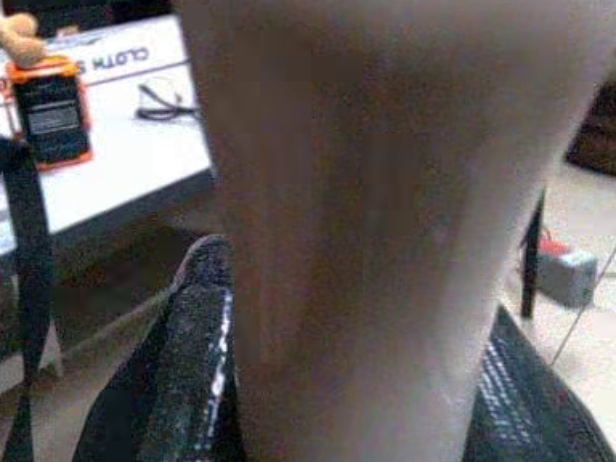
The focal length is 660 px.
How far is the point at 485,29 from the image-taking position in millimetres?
44

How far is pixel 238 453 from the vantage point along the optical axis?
60mm

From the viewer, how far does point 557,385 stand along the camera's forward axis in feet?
0.201

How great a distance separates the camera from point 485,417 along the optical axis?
5.8 centimetres

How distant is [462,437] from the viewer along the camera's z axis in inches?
2.31

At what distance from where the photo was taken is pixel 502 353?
0.201 feet

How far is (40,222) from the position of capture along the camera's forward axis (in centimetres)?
40.6

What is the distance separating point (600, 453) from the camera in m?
0.058

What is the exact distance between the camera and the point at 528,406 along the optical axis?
58 mm
